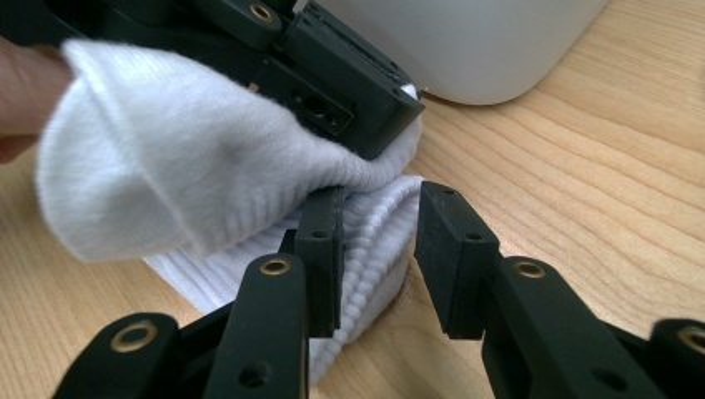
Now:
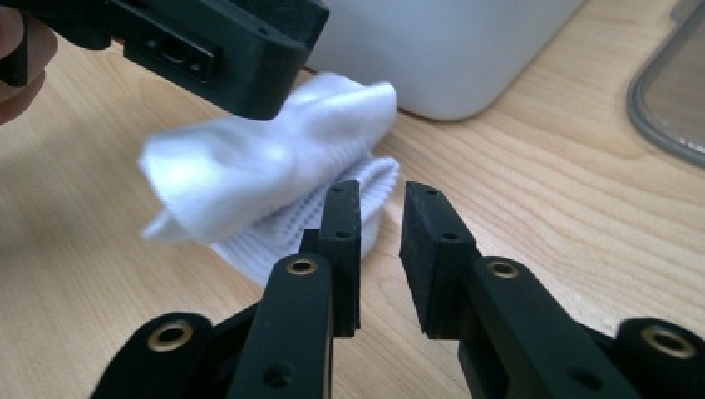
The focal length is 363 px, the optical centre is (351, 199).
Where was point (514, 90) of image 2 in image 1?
[563, 65]
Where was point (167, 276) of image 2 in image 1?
[110, 314]
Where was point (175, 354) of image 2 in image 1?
on the gripper
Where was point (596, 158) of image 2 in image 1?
[681, 159]
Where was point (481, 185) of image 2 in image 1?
[526, 194]
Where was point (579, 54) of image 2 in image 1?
[648, 17]
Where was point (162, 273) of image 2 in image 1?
[104, 309]
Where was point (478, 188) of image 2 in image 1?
[521, 198]
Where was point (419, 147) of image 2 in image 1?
[442, 140]
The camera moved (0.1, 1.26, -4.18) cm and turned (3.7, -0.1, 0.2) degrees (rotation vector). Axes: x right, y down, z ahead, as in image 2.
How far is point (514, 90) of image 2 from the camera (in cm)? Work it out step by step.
Match in image 1: (563, 65)
Lens distortion: small
Corrected for the turn = (563, 65) rotated by (-3.7, 0.1, -0.2) degrees = (559, 90)
Shift in x = 559 - 514 = 45 px
Pixels from centre = 559 - 351 = 208 px
Depth = (focal length * move right - pixels from centre * move ahead) / shift = (363 * 0.1 - 208 * (-4.18)) / 45 = (36.3 - (-869.44)) / 45 = 905.74 / 45 = 20.1 cm
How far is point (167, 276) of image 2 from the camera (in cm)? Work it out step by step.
Match in image 1: (110, 314)
Lens distortion: small
Corrected for the turn = (110, 314) rotated by (-3.7, 0.1, -0.2) degrees = (106, 341)
Shift in y = 341 - 276 = 65 px
Pixels from centre = 341 - 199 = 142 px
Depth = (focal length * move down - pixels from centre * move ahead) / shift = (363 * 1.26 - 142 * (-4.18)) / 65 = (457.38 - (-593.56)) / 65 = 1050.94 / 65 = 16.2 cm
